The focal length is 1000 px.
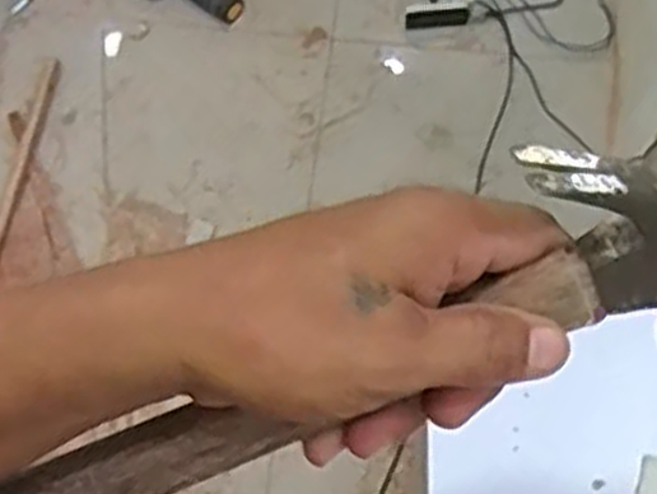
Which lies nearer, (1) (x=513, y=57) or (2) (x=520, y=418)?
(2) (x=520, y=418)

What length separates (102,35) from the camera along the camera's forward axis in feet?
5.83

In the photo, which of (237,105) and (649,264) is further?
(237,105)

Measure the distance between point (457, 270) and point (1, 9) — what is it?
5.470ft

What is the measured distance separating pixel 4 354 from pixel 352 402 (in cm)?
10.2

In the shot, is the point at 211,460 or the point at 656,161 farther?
the point at 656,161

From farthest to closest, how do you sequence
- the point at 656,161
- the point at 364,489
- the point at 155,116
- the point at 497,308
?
the point at 155,116 → the point at 364,489 → the point at 656,161 → the point at 497,308

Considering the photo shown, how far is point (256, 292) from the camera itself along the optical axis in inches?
11.29

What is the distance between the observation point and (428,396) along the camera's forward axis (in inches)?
13.46

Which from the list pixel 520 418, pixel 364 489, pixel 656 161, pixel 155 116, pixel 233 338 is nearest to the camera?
pixel 233 338

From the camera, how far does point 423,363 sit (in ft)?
0.94

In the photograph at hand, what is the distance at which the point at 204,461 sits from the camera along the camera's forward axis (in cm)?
34.3

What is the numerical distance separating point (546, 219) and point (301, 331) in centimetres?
9.4

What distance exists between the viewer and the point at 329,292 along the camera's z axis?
0.29 m

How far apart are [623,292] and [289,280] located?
11.0cm

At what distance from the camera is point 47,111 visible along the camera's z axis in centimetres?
170.1

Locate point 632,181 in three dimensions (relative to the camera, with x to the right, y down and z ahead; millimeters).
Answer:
(93, -20, 300)

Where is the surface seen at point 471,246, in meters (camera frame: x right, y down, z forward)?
(0.044, 0.000, 0.306)

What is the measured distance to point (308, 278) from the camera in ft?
0.95

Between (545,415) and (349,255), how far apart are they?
15.35 inches

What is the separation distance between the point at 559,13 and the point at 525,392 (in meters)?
1.24

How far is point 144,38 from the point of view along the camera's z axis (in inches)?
69.54

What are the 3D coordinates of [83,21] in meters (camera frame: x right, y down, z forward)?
(-0.421, -0.390, 1.754)
